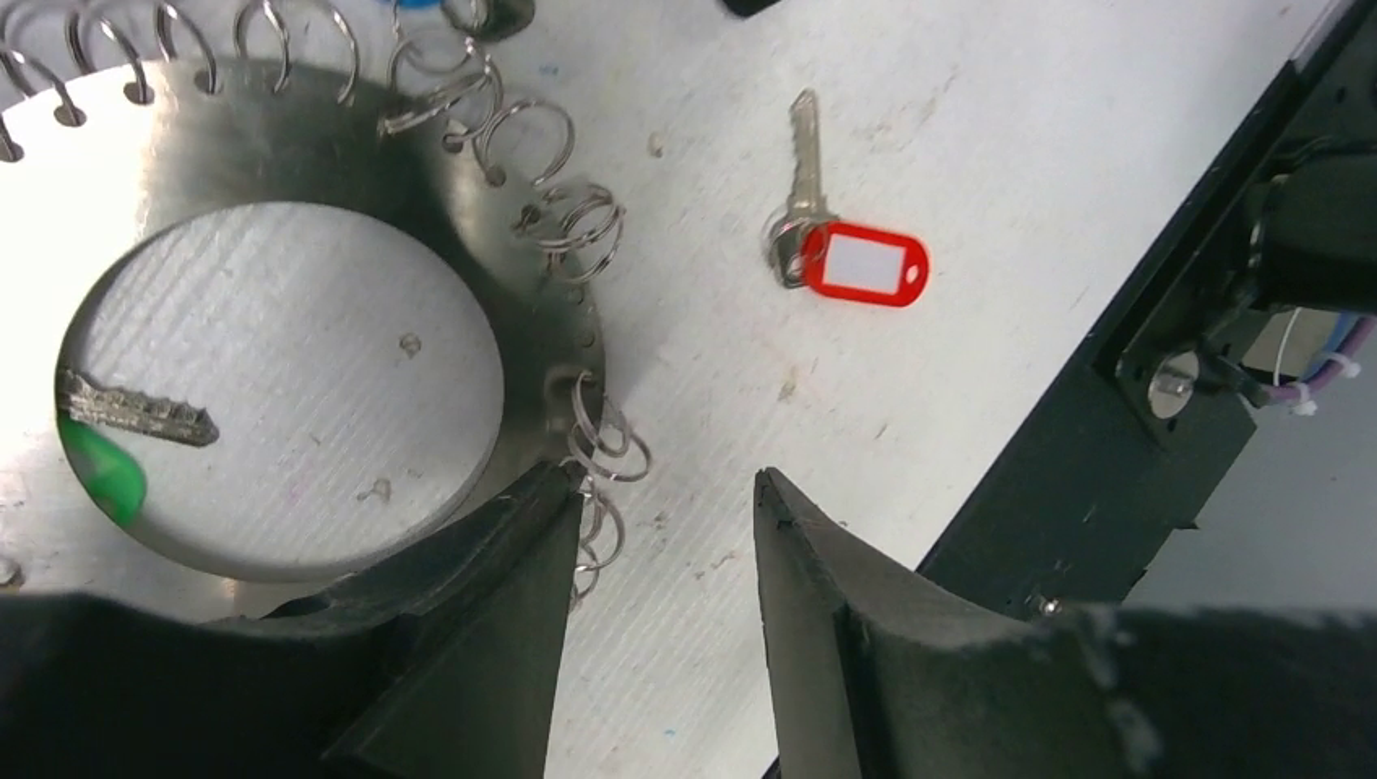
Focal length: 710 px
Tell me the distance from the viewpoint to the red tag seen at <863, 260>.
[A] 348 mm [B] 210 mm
[B]
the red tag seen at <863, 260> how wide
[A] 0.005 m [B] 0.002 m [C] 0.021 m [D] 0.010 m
[C]
